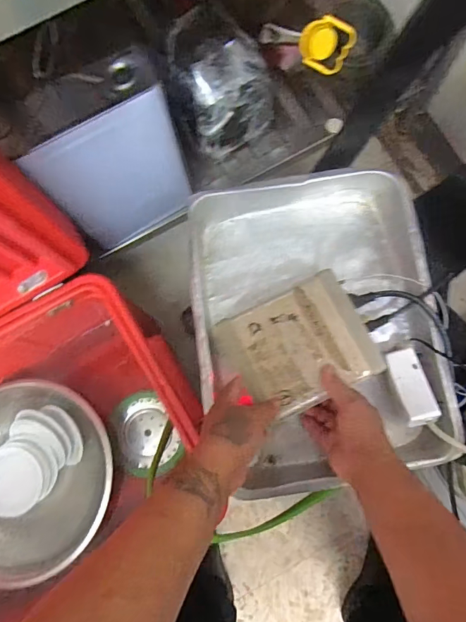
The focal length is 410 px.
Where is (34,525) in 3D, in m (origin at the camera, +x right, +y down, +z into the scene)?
(-0.400, 0.435, 0.837)

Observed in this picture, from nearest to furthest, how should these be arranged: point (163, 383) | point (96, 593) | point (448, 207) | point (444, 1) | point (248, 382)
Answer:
1. point (96, 593)
2. point (248, 382)
3. point (448, 207)
4. point (163, 383)
5. point (444, 1)

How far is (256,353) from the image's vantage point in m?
0.523

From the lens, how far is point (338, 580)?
0.941m

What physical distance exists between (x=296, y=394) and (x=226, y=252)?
24.5cm

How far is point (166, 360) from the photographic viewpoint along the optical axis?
0.685 m

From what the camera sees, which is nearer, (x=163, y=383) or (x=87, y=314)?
(x=163, y=383)

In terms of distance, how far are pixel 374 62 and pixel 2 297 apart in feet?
2.890

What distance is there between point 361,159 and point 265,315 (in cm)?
77.9

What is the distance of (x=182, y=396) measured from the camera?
2.212ft

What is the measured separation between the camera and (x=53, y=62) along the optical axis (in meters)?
0.585

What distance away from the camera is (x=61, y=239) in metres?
0.604

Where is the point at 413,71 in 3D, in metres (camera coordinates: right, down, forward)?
(0.390, -0.517, 0.882)

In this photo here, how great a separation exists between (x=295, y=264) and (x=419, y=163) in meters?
0.658

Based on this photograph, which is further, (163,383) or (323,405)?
(163,383)

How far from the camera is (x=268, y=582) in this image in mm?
944

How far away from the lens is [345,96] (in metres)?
0.936

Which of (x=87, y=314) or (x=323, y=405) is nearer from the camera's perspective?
(x=323, y=405)

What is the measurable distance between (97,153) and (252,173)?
36.9 cm

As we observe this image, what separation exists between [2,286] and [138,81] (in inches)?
14.65

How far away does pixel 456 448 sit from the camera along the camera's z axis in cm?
50.9

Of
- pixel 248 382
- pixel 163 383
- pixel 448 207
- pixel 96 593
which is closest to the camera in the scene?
pixel 96 593

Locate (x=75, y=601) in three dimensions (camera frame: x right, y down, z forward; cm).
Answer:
(-9.8, 18.0, 25.6)
